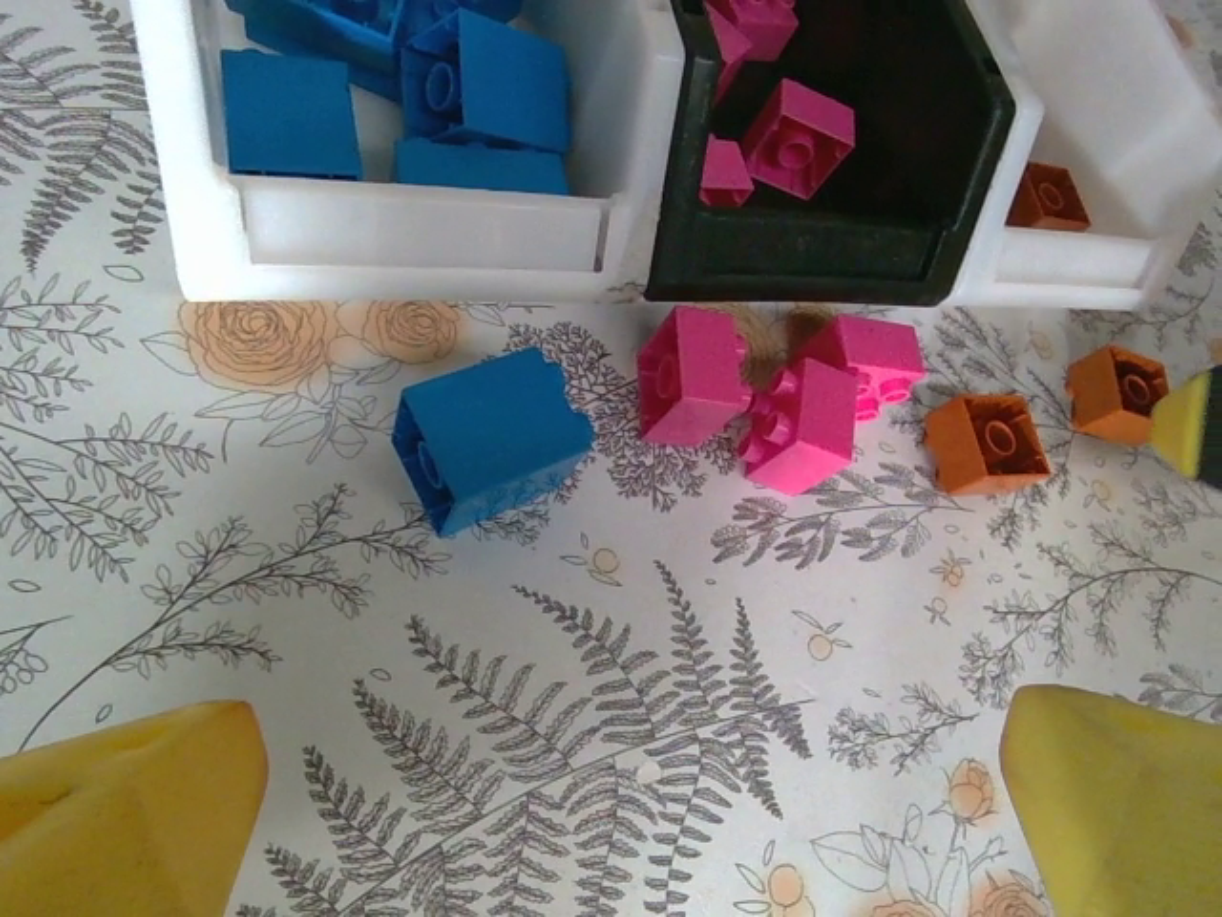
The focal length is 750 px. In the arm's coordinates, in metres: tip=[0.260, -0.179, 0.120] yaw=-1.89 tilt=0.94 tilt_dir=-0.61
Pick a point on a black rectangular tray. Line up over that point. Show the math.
Black rectangular tray: at (820, 251)
Going straight down, the gripper lands at: (474, 769)
Gap right in the picture ≈ 0.091 m
Gap up in the picture ≈ 0.152 m
Picture right, in the arm's axes = (cos(yaw), sin(yaw)) = (cos(-1.89), sin(-1.89)) = (-0.314, -0.949)
Picture up, in the arm's axes = (-sin(yaw), cos(yaw)) = (0.949, -0.314)
Move = gap right × picture right + gap up × picture up = 0.091 × (-0.314, -0.949) + 0.152 × (0.949, -0.314) = (0.116, -0.134) m
New position = tip + move = (0.260, -0.179) + (0.116, -0.134) = (0.376, -0.313) m
Distance to move = √(0.116² + (-0.134)²) = 0.177 m
Already lined up (within 0.02 m)? 0.177 ≥ 0.02, so no
